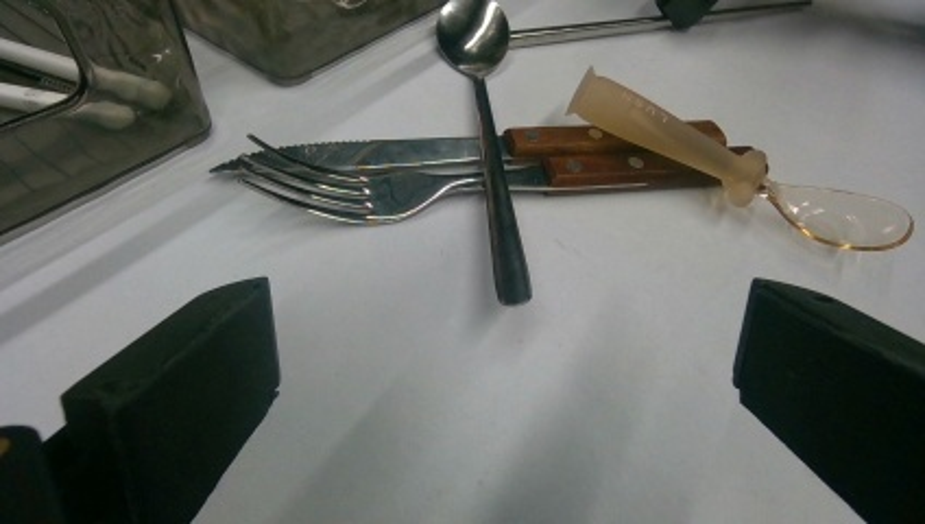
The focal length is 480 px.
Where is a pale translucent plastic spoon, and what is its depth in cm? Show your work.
Pixel: (849, 221)
Edges: (575, 99), (902, 243)
Apparent span = sqrt((902 - 575)^2 + (243 - 99)^2) = 357 px
Physical span ≈ 12.9 cm
Distance = focal length * physical span / apparent span = 480 * 12.9 / 357 = 17.3 cm
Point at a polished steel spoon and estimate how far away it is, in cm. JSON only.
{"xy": [474, 29], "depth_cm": 22.9}
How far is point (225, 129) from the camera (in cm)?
18.3
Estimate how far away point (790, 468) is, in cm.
12.9
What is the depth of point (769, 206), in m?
0.194
